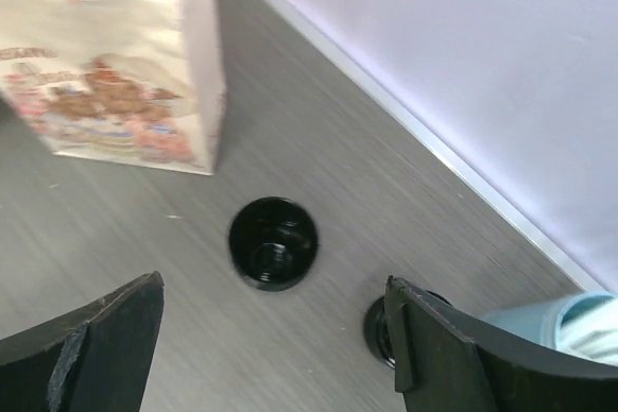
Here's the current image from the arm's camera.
Need to know: does aligning with the light blue cup require a leftward move of the jaws? Write 1 for yes and 0 for no. Answer: 0
How far does the hand need to go straight ahead to be even with the light blue cup? Answer: 4.3 inches from the fingertips.
